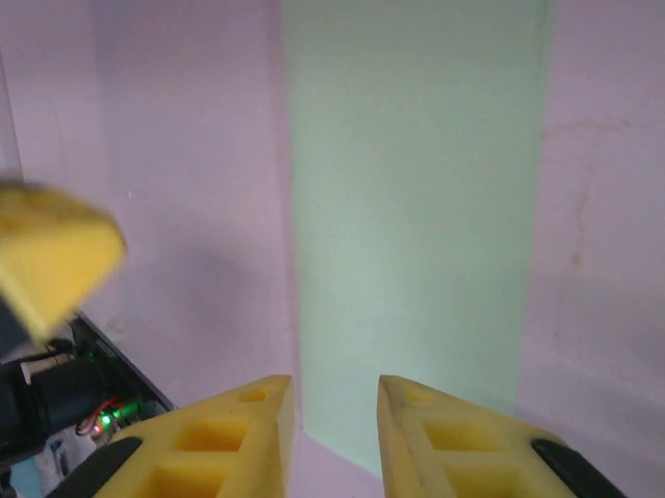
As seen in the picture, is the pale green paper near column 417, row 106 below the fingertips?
No.
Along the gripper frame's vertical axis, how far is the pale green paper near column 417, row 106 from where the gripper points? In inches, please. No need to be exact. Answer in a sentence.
For the arm to point straight at the pale green paper near column 417, row 106, its up/down shift in gripper coordinates is 2 inches up.
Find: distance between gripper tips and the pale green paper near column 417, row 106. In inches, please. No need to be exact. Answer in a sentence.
The pale green paper near column 417, row 106 sits 4 inches from the gripper's fingertips.
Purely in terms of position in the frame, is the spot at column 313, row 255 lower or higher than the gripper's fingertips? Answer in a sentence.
The spot at column 313, row 255 is higher in the frame.
